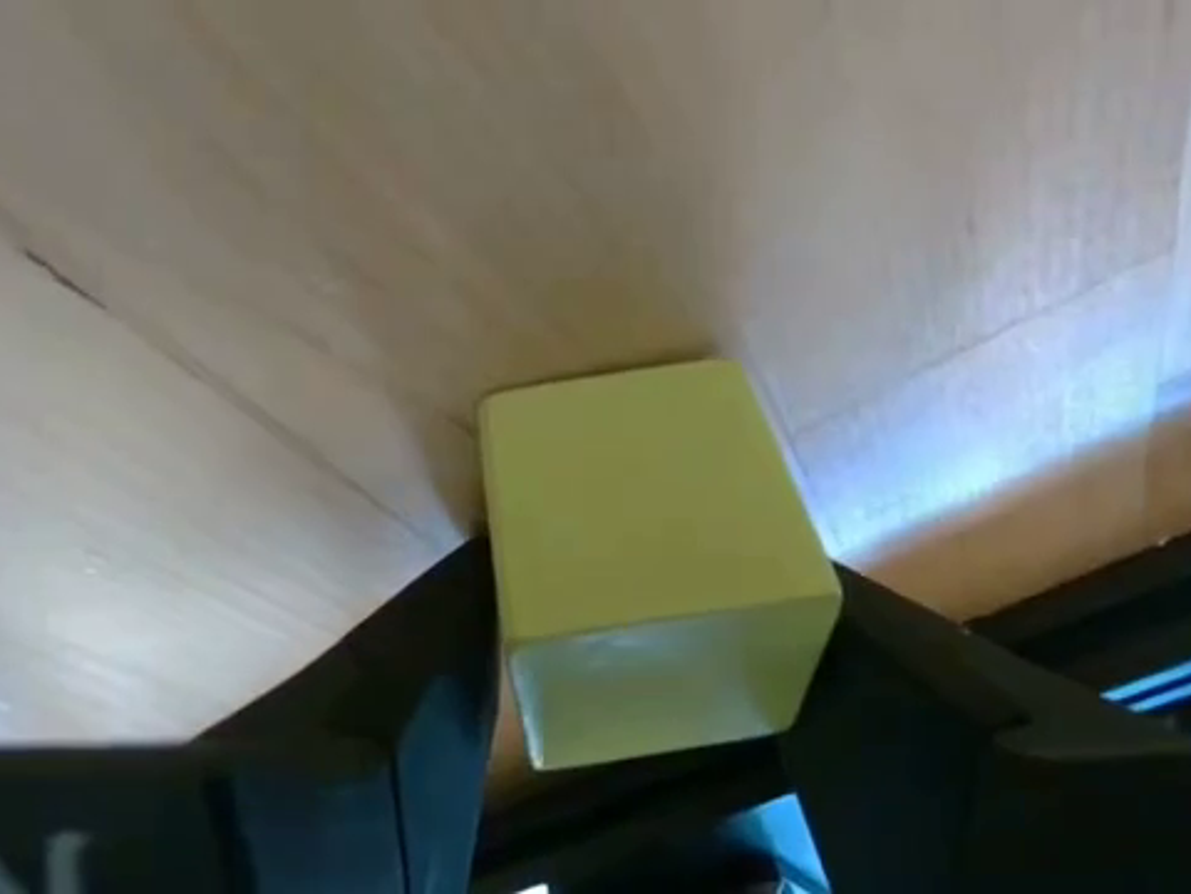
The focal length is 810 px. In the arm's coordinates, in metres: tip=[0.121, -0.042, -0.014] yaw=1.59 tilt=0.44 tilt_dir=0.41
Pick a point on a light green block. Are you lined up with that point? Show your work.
Light green block: at (661, 567)
Where the gripper would land: (617, 585)
Offset right in the image ~ -0.003 m
Offset up in the image ~ 0.031 m
Image right, in the arm's axes = (cos(yaw), sin(yaw)) = (cos(1.59), sin(1.59)) = (-0.019, 1.000)
Image up, in the arm's axes = (-sin(yaw), cos(yaw)) = (-1.000, -0.019)
Move = offset right * image right + offset up * image up = -0.003 * (-0.019, 1.000) + 0.031 * (-1.000, -0.019) = (-0.031, -0.004) m
Target = tip + move = (0.121, -0.042) + (-0.031, -0.004) = (0.090, -0.046) m
Length of the move = sqrt((-0.031)**2 + (-0.004)**2) = 0.031 m
Lined up (within 0.02 m)? 0.031 >= 0.02, so no
